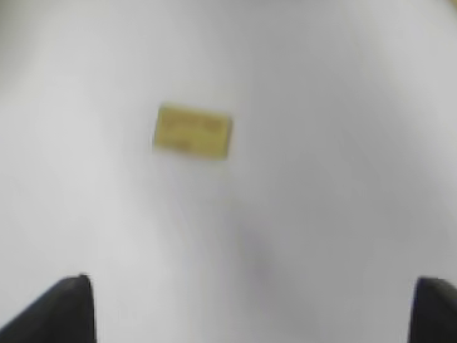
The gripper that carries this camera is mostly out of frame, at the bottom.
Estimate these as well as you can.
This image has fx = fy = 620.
| lateral move to align with the erasers at (192, 130) (cm) | left by 2.3 |
| the erasers at (192, 130) ahead of fingertips along the tool axis (cm) | 15.7 |
